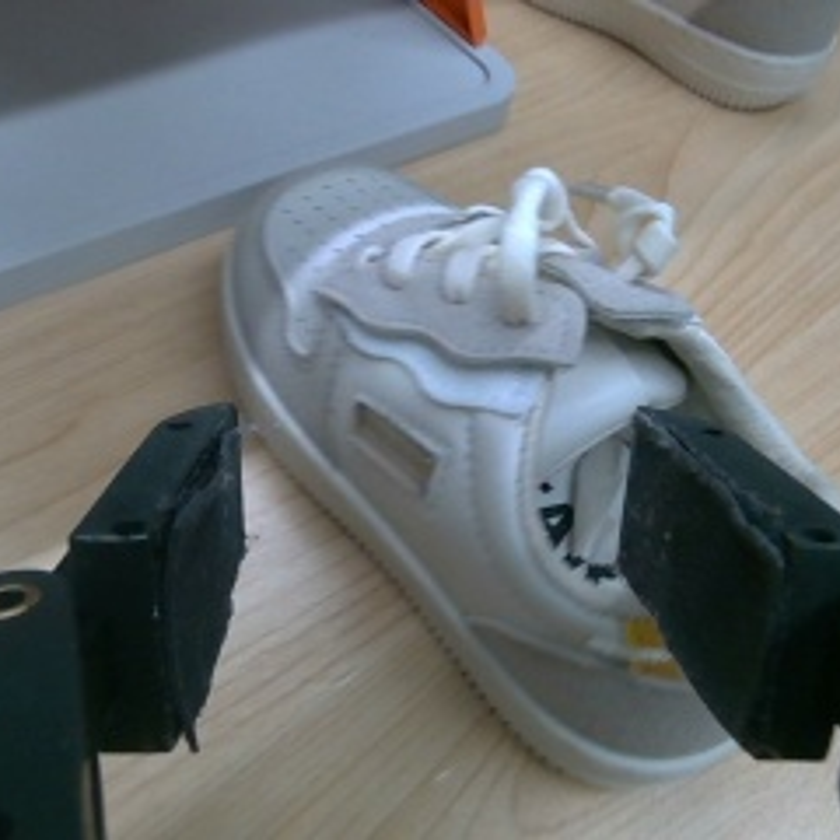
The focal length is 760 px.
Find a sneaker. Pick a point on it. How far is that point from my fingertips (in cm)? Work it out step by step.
Where the fingertips would meet: at (425, 470), depth ≈ 11.4 cm
Sneaker: at (456, 355), depth ≈ 13.2 cm
Ahead = object depth - fingertip depth = 13.2 - 11.4 = 1.8 cm
Right of the fingertips ≈ 0.7 cm
Down from the fingertips ≈ -1.9 cm
Distance = √(ahead² + right² + down²) = √(1.8² + 0.7² + (-1.9)²) = 2.7 cm
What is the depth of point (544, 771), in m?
0.154
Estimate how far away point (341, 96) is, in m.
0.255
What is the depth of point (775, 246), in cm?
25.3
